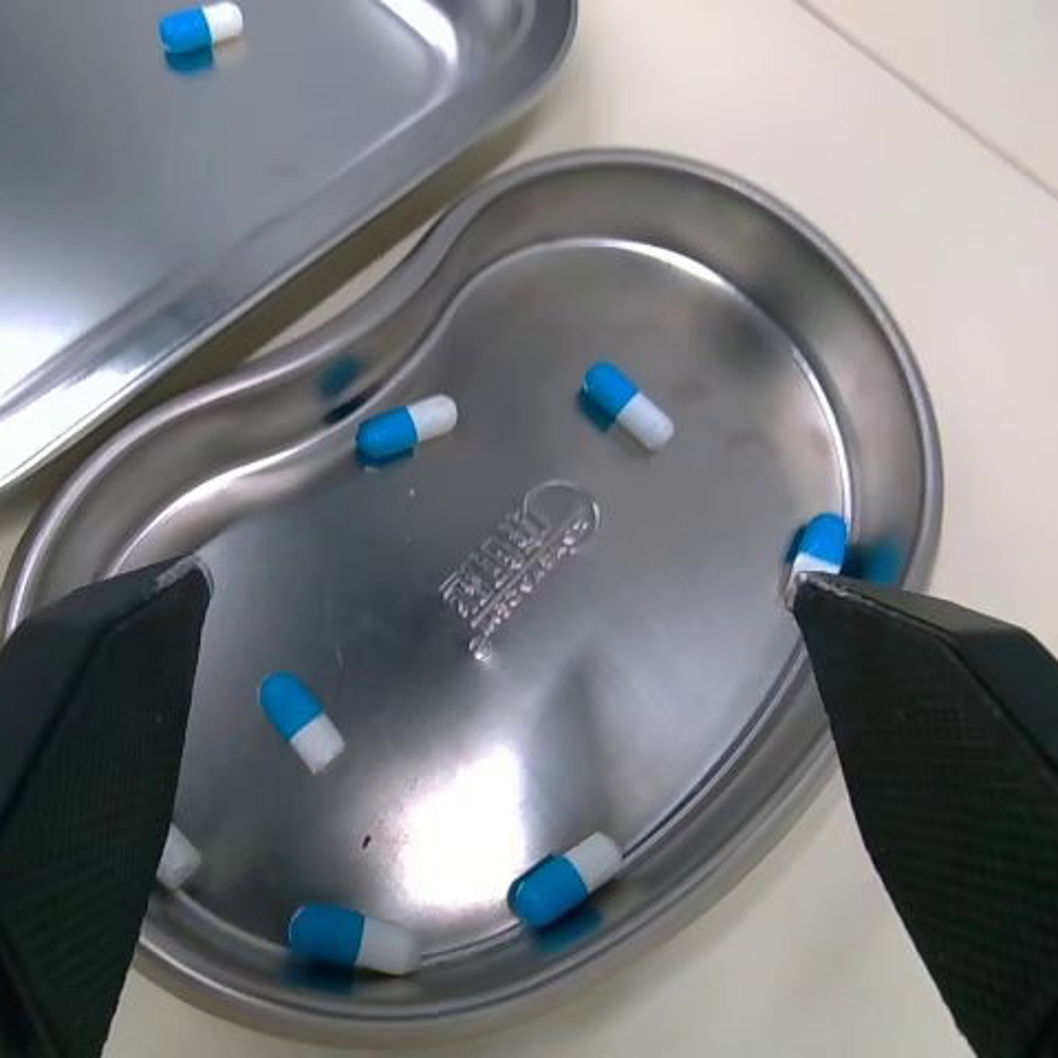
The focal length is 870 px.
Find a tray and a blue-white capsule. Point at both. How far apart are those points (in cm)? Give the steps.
Tray: at (631, 699), depth ≈ 15.9 cm
Blue-white capsule: at (333, 935), depth ≈ 12.9 cm
Gap in the image plane ≈ 5.9 cm
Depth gap = 15.9 - 12.9 = 3.0 cm
Total distance = √(gap in the image plane² + depth gap²) = √(5.9² + 3.0²) = 6.6 cm
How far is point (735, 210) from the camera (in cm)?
18.0
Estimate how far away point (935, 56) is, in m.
0.231
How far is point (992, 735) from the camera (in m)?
0.066
